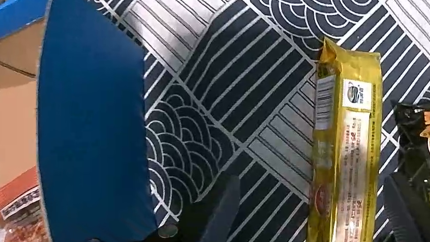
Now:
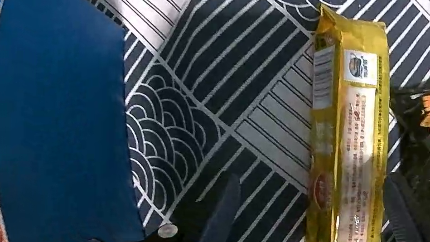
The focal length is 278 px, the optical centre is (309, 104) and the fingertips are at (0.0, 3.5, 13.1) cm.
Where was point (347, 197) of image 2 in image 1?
[343, 205]
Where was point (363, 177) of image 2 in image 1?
[358, 188]
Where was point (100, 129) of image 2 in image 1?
[121, 141]
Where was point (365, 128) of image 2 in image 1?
[360, 146]
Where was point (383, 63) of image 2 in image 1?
[377, 90]
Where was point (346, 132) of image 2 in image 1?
[344, 150]
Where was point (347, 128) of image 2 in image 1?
[345, 147]
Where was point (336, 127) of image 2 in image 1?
[336, 145]
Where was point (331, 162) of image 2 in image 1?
[331, 174]
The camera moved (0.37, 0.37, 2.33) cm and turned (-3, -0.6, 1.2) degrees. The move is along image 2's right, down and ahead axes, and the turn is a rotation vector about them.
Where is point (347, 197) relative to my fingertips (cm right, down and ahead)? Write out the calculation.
Match in image 1: (343, 205)
Lens distortion: small
Without the rotation = (343, 205) rotated by (3, 0.6, -1.2) degrees = (347, 188)
Parallax in y = 188 - 197 = -9 px, too small to triangulate
Depth by eye ≈ 12.9 cm
Right of the camera ≈ 1.8 cm
Down from the camera ≈ 4.5 cm
From the fingertips = (right, down, depth) - fingertips = (1.8, 4.5, 12.9) - (0.0, 3.5, 13.1) = (1.8, 1.0, -0.2) cm
Would closing now pinch that exact spot? yes
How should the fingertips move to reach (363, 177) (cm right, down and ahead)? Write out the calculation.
Match in image 1: (358, 188)
Lens distortion: small
Without the rotation = (358, 188) rotated by (3, 0.6, -1.2) degrees = (362, 171)
Parallax in y = 171 - 177 = -6 px, too small to triangulate
Depth by eye ≈ 13.2 cm
Right of the camera ≈ 2.7 cm
Down from the camera ≈ 3.6 cm
From the fingertips = (right, down, depth) - fingertips = (2.7, 3.6, 13.2) - (0.0, 3.5, 13.1) = (2.7, 0.1, 0.1) cm
Would closing now pinch that exact spot? maybe
